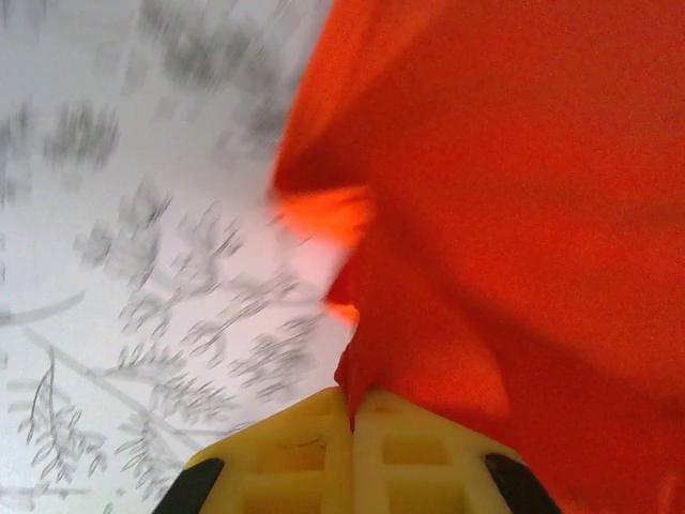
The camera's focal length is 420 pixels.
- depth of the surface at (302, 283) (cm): 16.5
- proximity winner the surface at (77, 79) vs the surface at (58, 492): surface at (77, 79)
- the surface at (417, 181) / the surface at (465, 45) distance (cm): 5.4
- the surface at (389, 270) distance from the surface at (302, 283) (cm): 3.5
